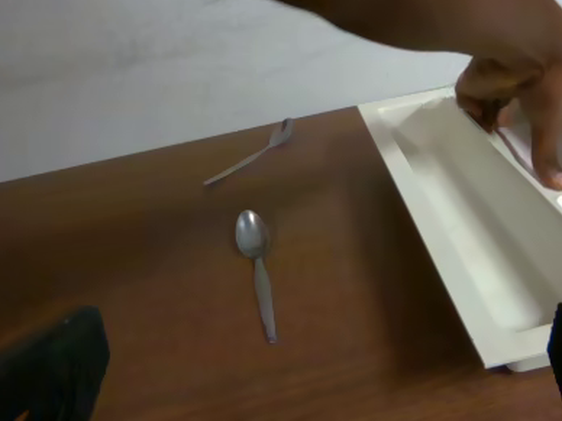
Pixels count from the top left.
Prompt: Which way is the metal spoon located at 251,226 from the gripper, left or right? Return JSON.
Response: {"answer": "left"}

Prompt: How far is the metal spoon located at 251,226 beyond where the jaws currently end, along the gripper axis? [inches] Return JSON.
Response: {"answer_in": 10.4}

